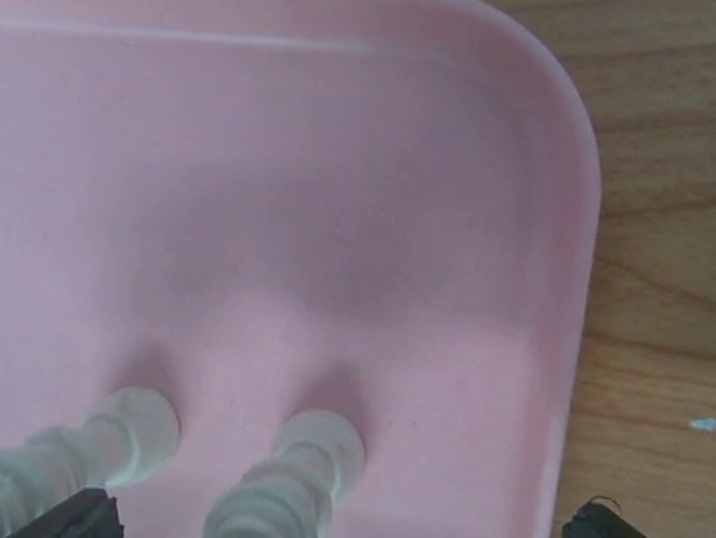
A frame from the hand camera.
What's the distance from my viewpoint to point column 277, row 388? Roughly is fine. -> About 13 cm from the camera.
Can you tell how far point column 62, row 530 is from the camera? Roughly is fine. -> About 8 cm from the camera.
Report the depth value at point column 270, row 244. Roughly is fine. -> It's 13 cm away.
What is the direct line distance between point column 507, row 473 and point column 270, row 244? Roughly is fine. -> It comes to 6 cm.
